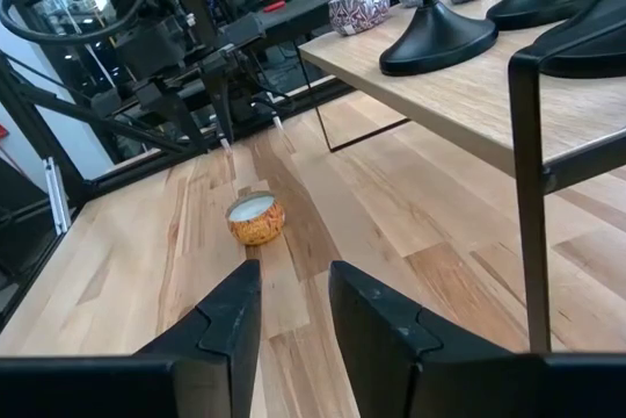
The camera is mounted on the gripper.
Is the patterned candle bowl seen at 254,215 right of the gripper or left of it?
left
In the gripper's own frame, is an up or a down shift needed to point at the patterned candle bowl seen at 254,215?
down
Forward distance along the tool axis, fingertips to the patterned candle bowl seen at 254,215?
26.7cm
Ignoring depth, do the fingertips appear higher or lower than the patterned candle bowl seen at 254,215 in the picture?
lower
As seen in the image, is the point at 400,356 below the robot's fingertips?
yes
